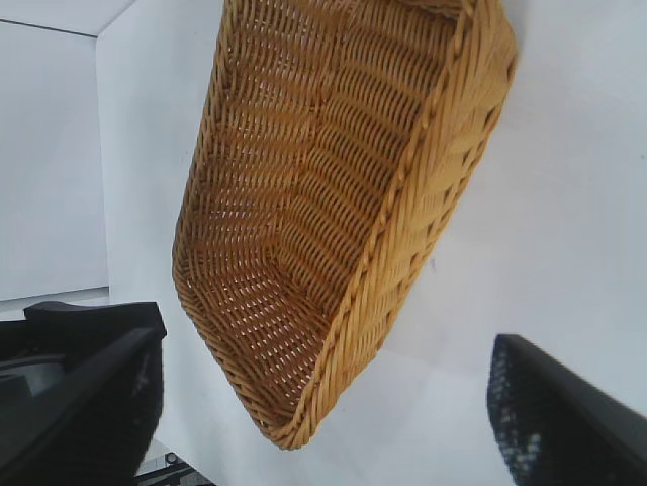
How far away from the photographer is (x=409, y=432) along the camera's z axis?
1.101ft

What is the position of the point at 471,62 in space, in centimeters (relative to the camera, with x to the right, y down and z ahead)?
(5.7, -6.8, 20.6)

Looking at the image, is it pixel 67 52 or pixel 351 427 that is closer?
pixel 351 427

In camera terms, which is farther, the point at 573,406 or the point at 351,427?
the point at 351,427

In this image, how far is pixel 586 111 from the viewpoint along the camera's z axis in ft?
0.78

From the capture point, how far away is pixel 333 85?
365mm

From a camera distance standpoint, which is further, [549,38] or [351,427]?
[351,427]

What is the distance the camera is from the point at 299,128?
38.3cm

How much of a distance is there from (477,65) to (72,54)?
2.416ft

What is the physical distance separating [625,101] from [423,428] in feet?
0.70

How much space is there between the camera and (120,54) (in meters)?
0.69

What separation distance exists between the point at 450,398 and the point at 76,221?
2.293ft

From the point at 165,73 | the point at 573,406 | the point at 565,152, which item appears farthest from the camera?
the point at 165,73

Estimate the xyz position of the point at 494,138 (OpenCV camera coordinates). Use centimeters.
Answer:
(8.8, -5.1, 27.4)

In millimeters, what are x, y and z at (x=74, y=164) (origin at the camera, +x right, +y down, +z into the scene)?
(-382, -107, 802)

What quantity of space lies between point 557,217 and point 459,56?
0.313 feet

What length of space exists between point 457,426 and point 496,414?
0.20 meters

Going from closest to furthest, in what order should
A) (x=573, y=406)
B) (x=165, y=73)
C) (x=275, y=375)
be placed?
1. (x=573, y=406)
2. (x=275, y=375)
3. (x=165, y=73)

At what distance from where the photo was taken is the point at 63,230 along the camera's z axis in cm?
81.3

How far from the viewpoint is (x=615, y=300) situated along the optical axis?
9.22 inches

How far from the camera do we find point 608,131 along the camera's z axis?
23.2 cm

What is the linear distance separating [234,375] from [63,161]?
60.8 cm

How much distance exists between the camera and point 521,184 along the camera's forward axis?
0.26 m
